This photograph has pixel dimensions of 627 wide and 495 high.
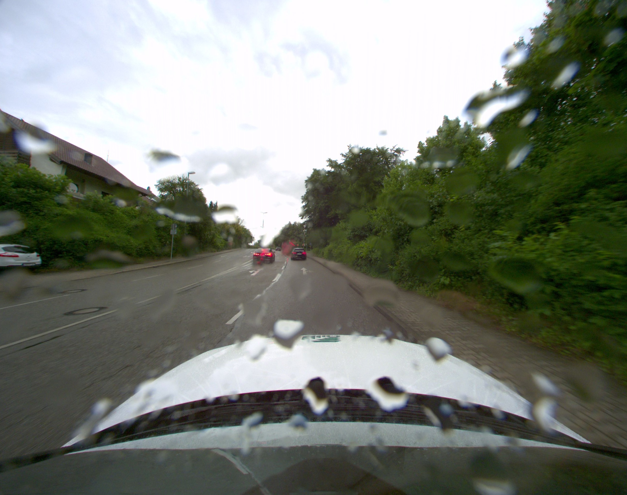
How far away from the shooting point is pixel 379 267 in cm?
1125

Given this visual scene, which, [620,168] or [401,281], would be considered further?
[401,281]

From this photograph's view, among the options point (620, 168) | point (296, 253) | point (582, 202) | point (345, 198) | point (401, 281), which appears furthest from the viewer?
point (345, 198)

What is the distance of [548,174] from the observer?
429cm

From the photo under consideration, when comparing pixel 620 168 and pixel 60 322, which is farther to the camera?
pixel 60 322

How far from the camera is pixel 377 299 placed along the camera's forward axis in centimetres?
639

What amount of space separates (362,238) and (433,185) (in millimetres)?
6674

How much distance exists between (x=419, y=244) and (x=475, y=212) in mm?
1837

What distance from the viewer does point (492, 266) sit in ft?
14.6

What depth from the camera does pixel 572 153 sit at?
4018 mm

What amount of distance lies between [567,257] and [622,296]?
2.46 feet

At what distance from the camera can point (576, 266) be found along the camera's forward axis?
3133mm

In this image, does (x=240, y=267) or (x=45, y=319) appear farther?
(x=240, y=267)

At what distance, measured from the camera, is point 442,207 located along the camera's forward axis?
27.8 ft

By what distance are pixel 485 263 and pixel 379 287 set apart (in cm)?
371

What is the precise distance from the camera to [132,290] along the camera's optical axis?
867 cm

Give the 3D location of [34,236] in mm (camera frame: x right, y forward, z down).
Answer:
(-15757, 13064, -514)

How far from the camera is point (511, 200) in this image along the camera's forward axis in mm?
5666

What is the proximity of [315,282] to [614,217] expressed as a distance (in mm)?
8493

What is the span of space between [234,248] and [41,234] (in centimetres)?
6618

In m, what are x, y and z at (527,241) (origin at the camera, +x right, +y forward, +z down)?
(4.06, 4.54, -0.09)

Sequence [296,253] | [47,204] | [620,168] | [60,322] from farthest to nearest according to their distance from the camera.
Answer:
[296,253] > [47,204] > [60,322] > [620,168]

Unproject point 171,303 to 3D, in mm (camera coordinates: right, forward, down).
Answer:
(-4058, 6514, 1587)
